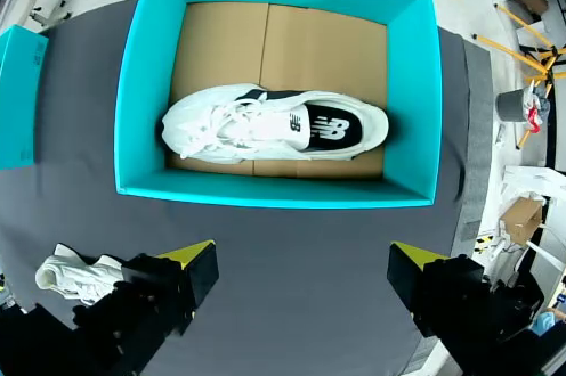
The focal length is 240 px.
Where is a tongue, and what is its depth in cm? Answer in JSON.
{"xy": [272, 125], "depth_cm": 26.5}
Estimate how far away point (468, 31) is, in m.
1.25
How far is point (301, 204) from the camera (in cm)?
23.4
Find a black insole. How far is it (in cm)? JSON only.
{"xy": [336, 129], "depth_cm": 31.8}
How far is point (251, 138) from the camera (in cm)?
26.8
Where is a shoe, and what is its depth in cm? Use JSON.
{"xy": [229, 123], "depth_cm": 26.6}
